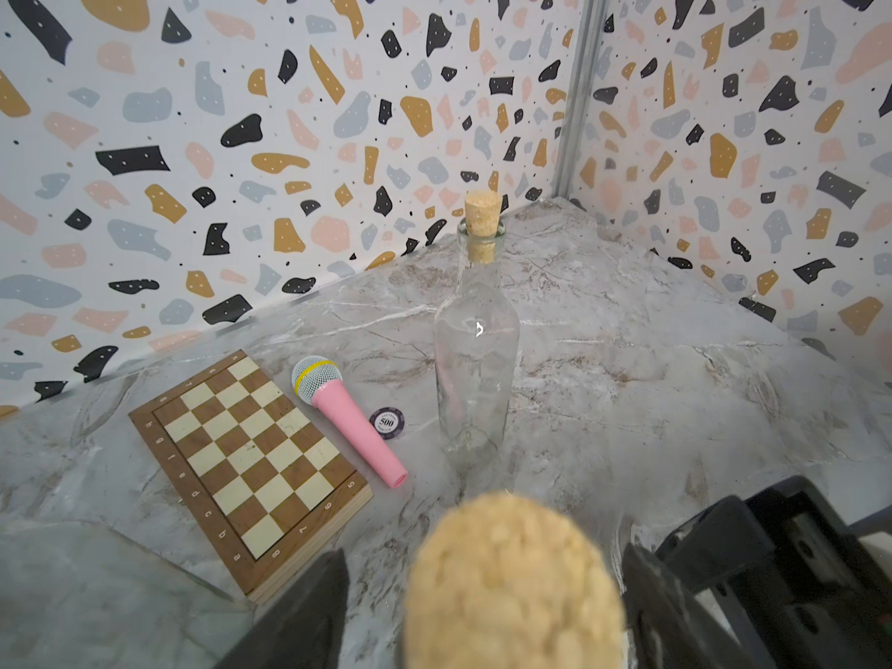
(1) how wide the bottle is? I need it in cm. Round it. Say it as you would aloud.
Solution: six centimetres
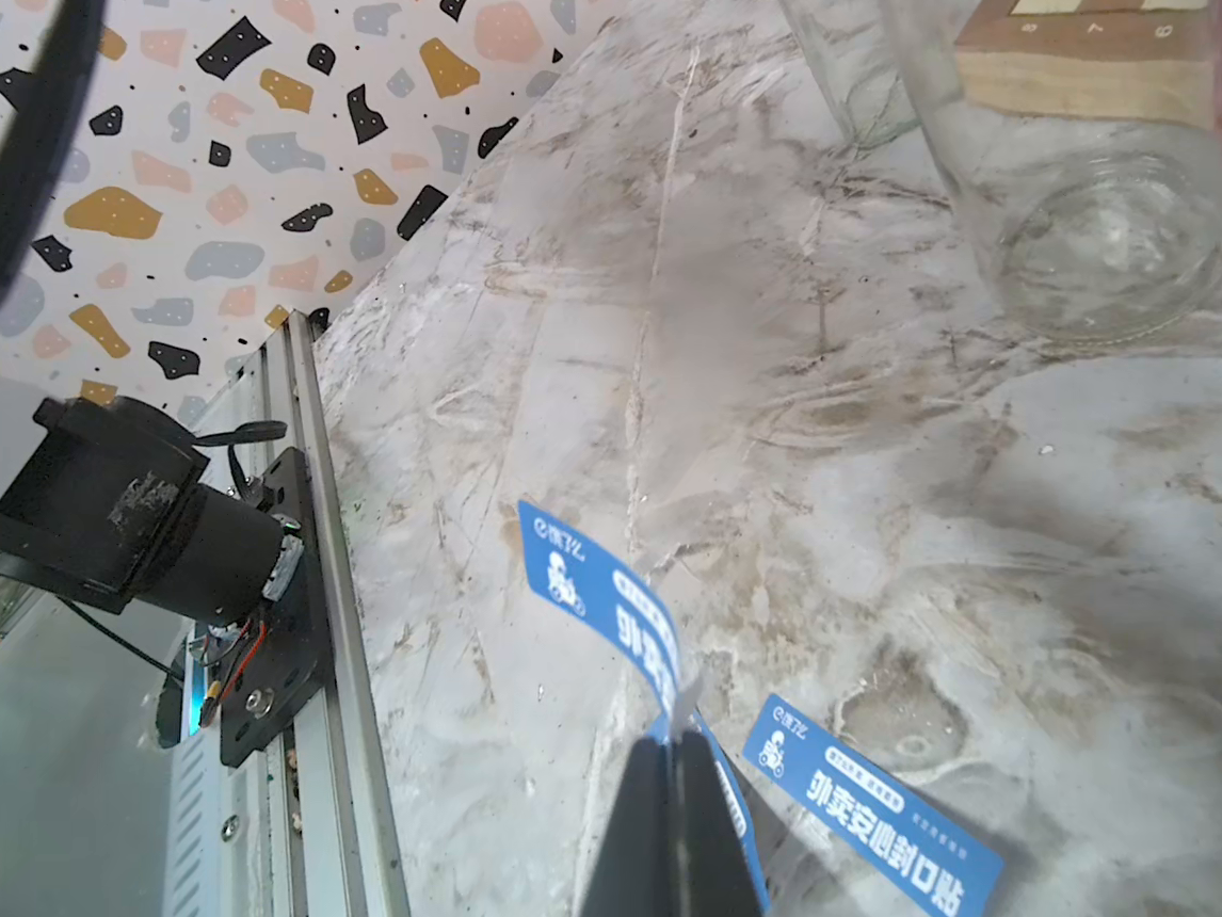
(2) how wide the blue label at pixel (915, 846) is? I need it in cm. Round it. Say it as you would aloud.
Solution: two centimetres
